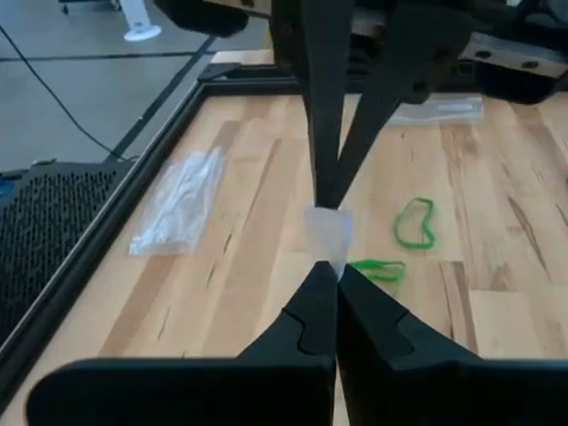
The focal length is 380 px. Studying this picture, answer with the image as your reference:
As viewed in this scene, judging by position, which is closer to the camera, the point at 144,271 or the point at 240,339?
the point at 240,339

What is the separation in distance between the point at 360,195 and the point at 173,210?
0.703ft

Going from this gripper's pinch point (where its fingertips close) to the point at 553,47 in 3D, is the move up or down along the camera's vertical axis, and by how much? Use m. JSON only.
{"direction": "up", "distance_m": 0.088}

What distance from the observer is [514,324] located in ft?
0.974

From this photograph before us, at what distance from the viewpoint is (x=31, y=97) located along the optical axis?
8.678 ft

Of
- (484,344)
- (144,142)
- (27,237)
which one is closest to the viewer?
(484,344)

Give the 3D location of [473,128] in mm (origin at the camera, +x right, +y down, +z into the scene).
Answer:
(249, -111, 492)

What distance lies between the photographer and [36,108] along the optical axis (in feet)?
8.246

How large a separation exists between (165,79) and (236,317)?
8.399 ft

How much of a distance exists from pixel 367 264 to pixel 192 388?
33.5 centimetres

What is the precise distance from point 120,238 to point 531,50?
1.330ft

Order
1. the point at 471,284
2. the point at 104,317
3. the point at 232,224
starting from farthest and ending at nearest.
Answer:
the point at 232,224 > the point at 104,317 > the point at 471,284

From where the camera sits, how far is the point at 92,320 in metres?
0.355

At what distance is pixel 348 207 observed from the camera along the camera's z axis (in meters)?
0.416

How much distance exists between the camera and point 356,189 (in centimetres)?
43.5

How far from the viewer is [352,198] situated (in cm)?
42.7

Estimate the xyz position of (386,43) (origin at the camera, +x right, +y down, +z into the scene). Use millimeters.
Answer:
(38, -62, 140)

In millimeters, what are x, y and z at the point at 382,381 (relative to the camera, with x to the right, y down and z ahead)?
(16, 27, 61)

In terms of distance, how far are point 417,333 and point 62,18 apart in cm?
489.2

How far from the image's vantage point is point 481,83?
0.182 m

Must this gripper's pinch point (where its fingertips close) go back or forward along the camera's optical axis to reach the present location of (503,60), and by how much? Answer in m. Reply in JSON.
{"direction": "forward", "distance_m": 0.047}

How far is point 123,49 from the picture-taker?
3097mm

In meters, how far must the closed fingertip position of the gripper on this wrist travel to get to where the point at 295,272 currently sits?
0.257

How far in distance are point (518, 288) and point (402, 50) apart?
270 mm

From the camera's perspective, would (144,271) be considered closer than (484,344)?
No

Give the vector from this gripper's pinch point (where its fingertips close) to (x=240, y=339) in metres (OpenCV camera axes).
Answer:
(-0.051, 0.085, 0.212)

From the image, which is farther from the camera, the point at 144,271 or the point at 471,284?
the point at 144,271
